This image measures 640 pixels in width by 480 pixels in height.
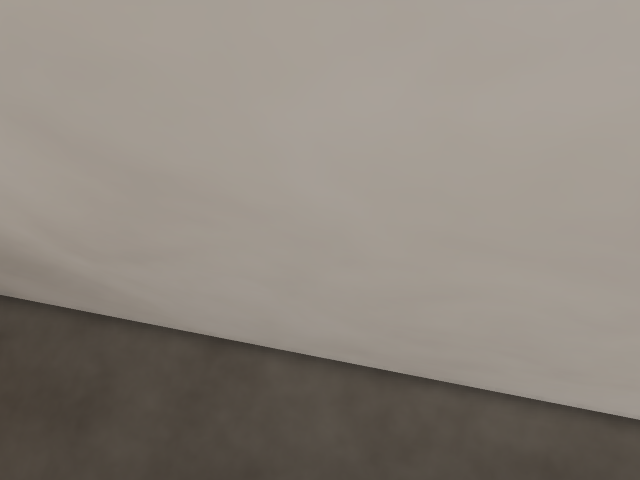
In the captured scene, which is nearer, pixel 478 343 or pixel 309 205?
pixel 309 205

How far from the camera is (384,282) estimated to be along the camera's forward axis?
0.722m

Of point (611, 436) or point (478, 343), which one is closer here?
point (478, 343)

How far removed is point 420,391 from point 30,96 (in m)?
1.013

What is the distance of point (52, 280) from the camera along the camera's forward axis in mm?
1190

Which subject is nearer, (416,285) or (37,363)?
(416,285)

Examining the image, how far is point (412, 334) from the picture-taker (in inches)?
36.58

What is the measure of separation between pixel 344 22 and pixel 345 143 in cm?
12.8

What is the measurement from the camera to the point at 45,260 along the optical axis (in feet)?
3.397

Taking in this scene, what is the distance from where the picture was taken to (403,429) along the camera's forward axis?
1.221 m

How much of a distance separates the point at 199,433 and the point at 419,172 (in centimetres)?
104.1

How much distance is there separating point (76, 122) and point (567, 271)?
1.631ft

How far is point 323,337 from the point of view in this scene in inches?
43.46

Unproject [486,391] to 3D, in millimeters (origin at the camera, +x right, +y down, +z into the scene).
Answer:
(366, 333, 1225)

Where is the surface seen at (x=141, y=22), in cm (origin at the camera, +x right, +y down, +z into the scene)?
(-11.6, -14.2, 36.2)

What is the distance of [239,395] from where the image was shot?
1.312 m

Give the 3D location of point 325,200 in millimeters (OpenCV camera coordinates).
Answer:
(5, -38, 541)

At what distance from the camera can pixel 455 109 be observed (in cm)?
37.2

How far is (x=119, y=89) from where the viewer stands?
44.2cm

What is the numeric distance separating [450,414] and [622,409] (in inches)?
13.23

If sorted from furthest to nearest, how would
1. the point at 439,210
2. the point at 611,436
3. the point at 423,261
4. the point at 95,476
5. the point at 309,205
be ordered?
the point at 95,476 > the point at 611,436 > the point at 423,261 > the point at 309,205 > the point at 439,210

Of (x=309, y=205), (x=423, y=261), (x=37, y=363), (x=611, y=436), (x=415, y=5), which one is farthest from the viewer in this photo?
(x=37, y=363)

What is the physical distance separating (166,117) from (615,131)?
1.106 ft
